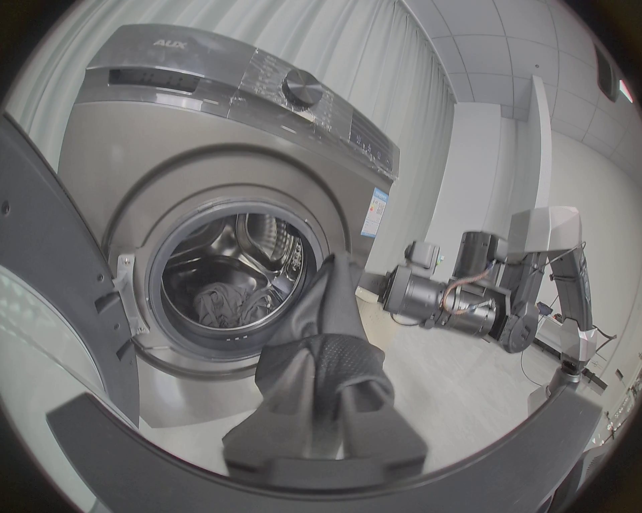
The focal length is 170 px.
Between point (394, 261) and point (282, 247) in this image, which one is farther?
point (394, 261)

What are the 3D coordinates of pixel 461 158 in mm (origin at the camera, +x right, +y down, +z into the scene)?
(1846, -1274, 1679)

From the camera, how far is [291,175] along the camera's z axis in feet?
0.794

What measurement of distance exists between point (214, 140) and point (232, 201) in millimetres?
81

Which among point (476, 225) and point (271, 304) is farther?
point (476, 225)

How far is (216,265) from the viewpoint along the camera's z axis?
0.475 metres

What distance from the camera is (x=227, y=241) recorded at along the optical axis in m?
0.476

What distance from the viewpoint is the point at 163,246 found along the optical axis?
0.566ft

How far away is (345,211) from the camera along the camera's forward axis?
331mm

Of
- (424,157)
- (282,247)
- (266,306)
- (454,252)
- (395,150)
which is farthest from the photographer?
(454,252)

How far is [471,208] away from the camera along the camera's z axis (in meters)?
1.696

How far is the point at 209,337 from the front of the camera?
30.8 cm

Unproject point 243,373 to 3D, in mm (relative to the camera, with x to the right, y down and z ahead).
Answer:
(-176, 269, 333)

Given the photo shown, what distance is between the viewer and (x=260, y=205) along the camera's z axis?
0.759 feet

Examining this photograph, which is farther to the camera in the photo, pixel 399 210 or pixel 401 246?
pixel 401 246

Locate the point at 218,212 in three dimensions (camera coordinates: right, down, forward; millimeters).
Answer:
(-131, -56, 200)

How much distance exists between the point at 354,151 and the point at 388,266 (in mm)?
1629

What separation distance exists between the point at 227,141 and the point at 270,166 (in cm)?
6.6

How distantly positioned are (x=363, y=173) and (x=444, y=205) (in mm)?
2316

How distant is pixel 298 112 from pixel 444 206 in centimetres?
247.0

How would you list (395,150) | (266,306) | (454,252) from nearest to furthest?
(395,150) < (266,306) < (454,252)

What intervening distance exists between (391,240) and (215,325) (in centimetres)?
157.2

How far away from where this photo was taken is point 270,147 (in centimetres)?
20.3
